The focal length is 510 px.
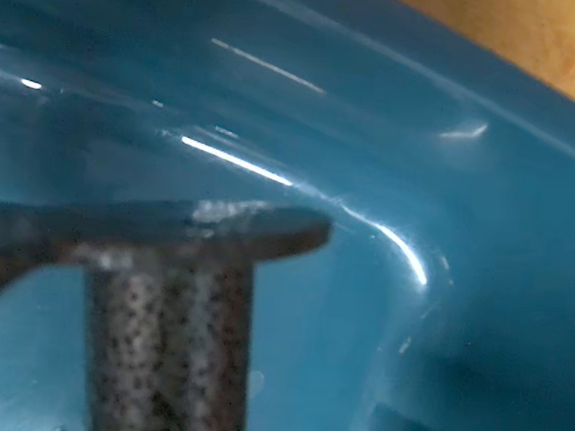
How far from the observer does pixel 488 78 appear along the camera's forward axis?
0.097m

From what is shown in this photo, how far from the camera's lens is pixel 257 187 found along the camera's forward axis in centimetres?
14.5

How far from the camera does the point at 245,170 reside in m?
0.143

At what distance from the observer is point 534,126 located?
0.333 ft

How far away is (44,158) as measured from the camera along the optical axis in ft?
0.393

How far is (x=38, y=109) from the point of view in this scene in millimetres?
117

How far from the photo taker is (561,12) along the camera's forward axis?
0.195 meters

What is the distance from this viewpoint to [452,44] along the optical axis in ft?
0.313

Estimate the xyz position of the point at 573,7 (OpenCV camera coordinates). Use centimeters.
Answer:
(8.3, -5.9, 19.6)

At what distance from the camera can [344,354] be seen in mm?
166
